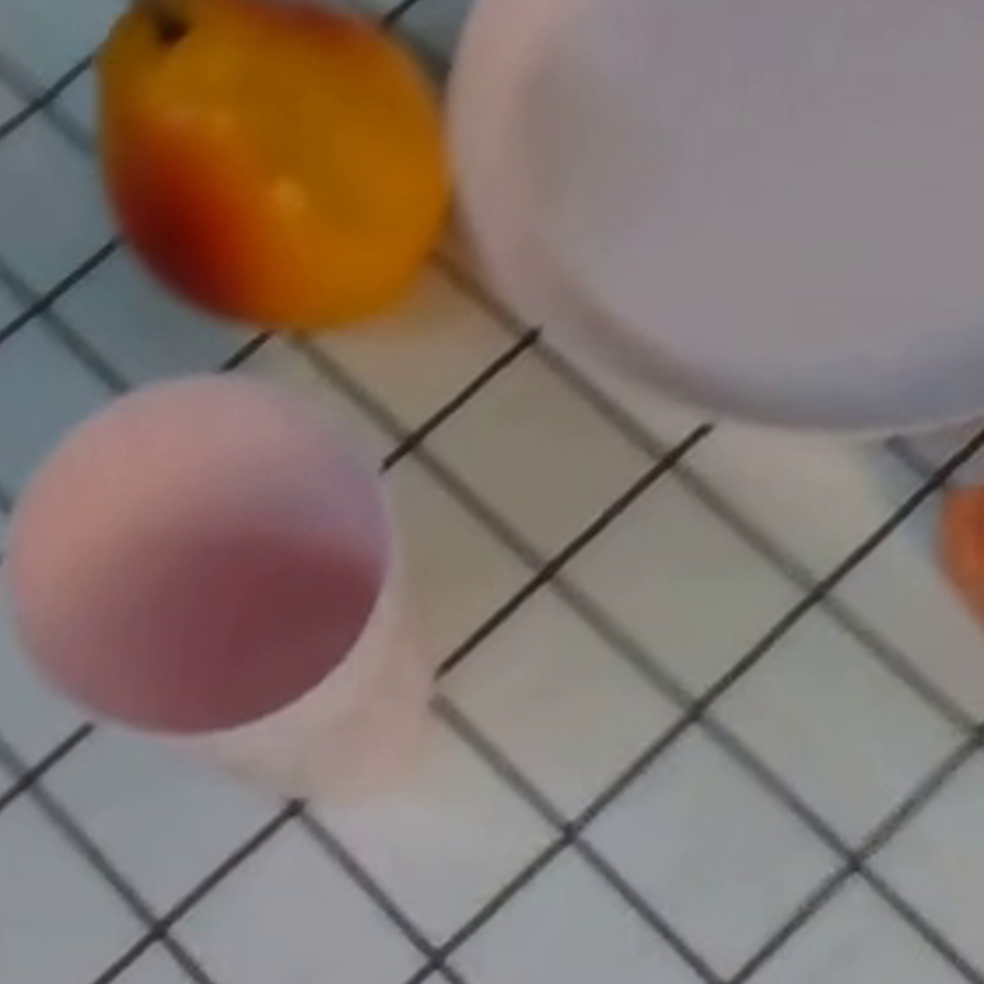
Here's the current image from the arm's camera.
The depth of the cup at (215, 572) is 44.3 cm.
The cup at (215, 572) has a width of 7.8 cm.
